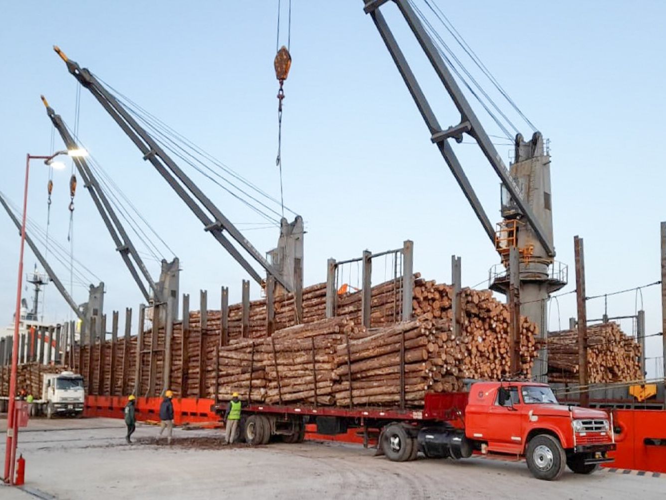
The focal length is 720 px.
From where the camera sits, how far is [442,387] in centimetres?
1669

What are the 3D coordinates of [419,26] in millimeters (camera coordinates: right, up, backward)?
(3117, 8041, -25962)

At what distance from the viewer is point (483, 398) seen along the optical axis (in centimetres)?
1510

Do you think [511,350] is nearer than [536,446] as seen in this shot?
No

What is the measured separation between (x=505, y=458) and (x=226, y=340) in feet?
58.7

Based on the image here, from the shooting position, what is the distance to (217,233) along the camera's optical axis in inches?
1418

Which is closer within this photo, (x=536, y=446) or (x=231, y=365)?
(x=536, y=446)

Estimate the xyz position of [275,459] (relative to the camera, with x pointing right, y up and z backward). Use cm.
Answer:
(-133, -482, -1664)

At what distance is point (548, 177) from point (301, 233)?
10620 mm

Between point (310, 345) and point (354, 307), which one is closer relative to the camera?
point (310, 345)

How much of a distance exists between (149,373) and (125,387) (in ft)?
10.6

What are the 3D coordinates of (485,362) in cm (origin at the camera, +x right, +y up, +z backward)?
(478, -351, -2250)

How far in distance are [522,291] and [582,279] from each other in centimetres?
1030

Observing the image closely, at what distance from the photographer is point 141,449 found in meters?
19.1

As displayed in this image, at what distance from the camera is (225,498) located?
11202mm

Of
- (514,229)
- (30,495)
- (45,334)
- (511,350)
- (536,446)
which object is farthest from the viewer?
(45,334)

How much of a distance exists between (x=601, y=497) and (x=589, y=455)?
2457mm

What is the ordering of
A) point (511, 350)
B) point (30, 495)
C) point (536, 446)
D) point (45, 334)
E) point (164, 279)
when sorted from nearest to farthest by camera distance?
point (30, 495) < point (536, 446) < point (511, 350) < point (164, 279) < point (45, 334)

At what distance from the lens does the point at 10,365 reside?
52492mm

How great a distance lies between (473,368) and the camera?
2181cm

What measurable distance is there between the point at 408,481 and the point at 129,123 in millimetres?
30147

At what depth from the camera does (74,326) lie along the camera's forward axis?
4782 centimetres

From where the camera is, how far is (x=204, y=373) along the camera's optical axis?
31.5 metres
